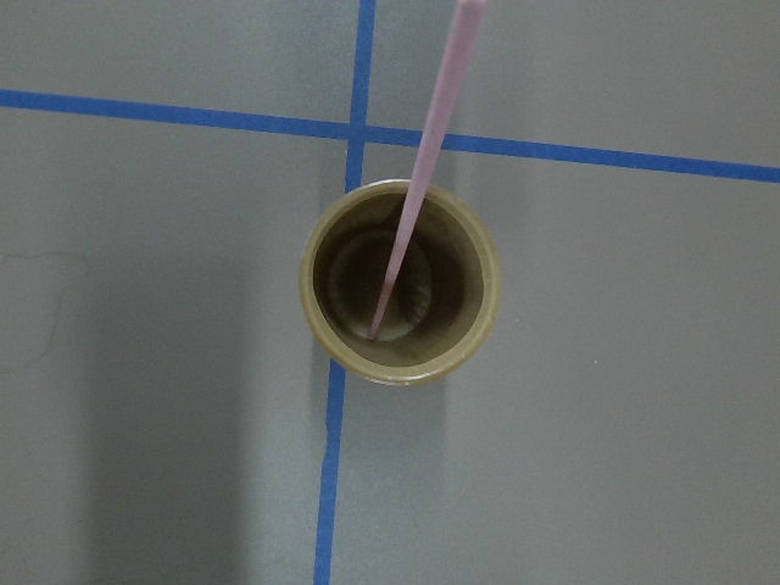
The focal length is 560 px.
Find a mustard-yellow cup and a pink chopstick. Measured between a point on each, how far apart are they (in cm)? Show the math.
Mustard-yellow cup: at (488, 294), depth ≈ 23.0 cm
Pink chopstick: at (421, 171), depth ≈ 20.6 cm
Gap in the image plane ≈ 5.3 cm
Depth gap = 23.0 − 20.6 = 2.4 cm
Straight-line distance = √(gap in the image plane² + depth gap²) = √(5.3² + 2.4²) = 5.8 cm
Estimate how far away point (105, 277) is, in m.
0.339
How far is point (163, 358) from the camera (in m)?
0.342
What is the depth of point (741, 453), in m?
0.374
